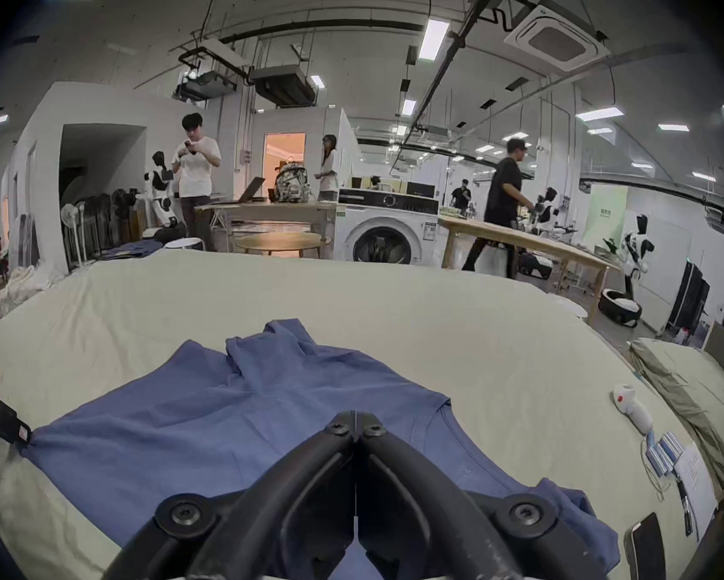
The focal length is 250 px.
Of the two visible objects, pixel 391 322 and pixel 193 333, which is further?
pixel 391 322

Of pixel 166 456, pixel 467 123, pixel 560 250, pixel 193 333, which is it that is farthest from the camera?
pixel 467 123

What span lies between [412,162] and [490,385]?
852.4cm

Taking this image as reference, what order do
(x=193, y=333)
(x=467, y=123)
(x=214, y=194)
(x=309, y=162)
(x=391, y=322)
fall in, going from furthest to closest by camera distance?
(x=467, y=123)
(x=309, y=162)
(x=214, y=194)
(x=391, y=322)
(x=193, y=333)

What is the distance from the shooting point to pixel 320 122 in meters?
5.292

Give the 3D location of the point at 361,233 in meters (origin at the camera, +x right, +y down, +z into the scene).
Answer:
(-0.003, -0.328, 1.416)

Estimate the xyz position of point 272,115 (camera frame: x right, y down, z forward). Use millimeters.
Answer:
(-2297, -4641, 5195)

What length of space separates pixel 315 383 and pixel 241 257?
74.1cm

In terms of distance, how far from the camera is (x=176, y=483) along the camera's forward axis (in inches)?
5.96

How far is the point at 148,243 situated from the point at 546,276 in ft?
16.022

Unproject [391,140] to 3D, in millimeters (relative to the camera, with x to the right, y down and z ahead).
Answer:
(1025, -5154, 7484)

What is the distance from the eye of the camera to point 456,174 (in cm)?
721.9

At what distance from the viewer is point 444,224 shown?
54.95 inches

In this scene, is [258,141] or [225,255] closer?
[225,255]

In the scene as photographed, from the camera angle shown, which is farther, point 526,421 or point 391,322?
point 391,322

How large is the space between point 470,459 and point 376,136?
9.168m

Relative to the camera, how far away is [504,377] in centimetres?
37.1

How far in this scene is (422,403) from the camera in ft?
0.972

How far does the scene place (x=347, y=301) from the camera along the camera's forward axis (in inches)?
23.63

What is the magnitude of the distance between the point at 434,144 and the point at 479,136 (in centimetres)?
171.8

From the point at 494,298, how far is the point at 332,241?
99.3 centimetres

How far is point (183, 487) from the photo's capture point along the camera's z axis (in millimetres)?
151

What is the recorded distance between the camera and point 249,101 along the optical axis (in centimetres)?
469.0
